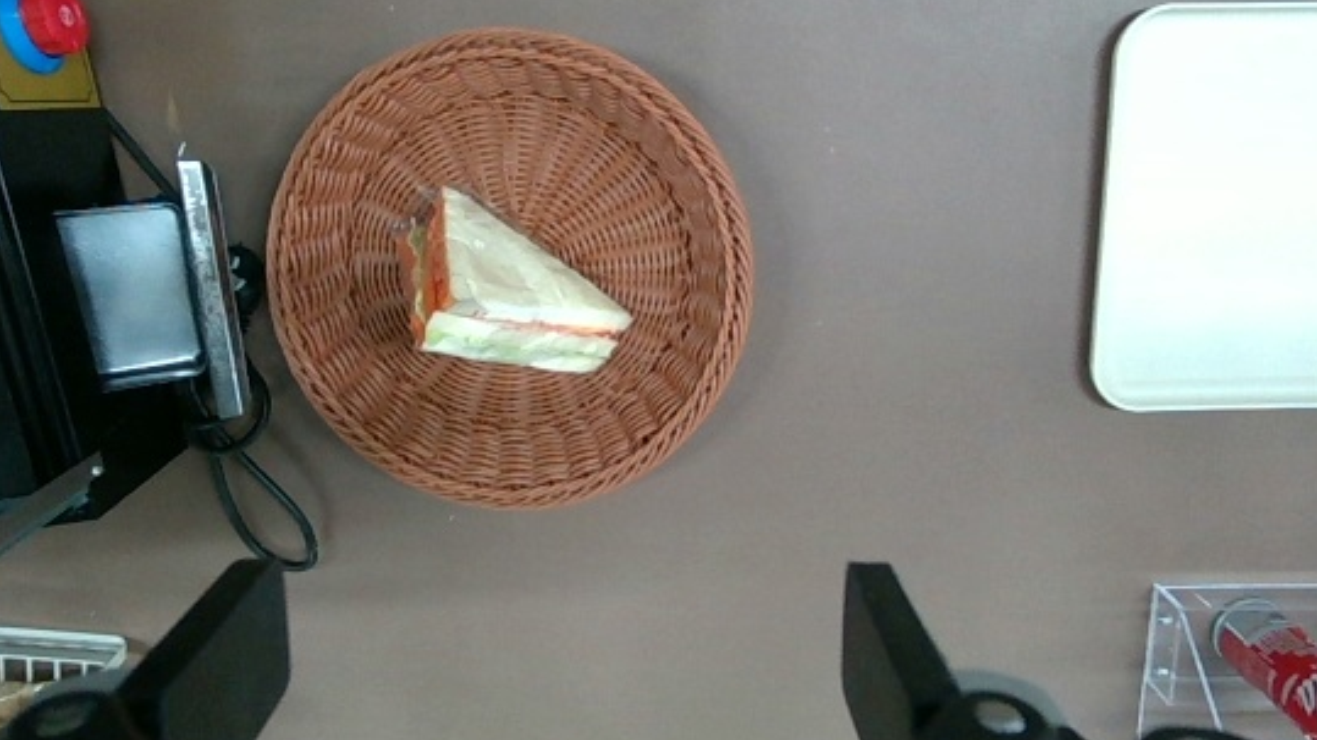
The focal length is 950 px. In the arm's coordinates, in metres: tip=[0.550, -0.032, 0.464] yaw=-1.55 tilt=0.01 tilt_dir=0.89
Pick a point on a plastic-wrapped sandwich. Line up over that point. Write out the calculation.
Plastic-wrapped sandwich: pixel (499, 301)
Going straight down, the gripper lands at: (627, 243)
Error right in the picture ~ -0.066 m
Error up in the picture ~ -0.018 m
Picture right, in the arm's axes = (cos(yaw), sin(yaw)) = (cos(-1.55), sin(-1.55)) = (0.021, -1.000)
Picture up, in the arm's axes = (-sin(yaw), cos(yaw)) = (1.000, 0.021)
Move = error right * picture right + error up * picture up = -0.066 * (0.021, -1.000) + (-0.018) * (1.000, 0.021) = (-0.019, 0.066) m
Goal = tip + move = (0.550, -0.032) + (-0.019, 0.066) = (0.531, 0.034) m
Distance to move = sqrt((-0.019)**2 + 0.066**2) = 0.069 m
Lined up to begin with (within 0.02 m)? 0.069 >= 0.02, so no
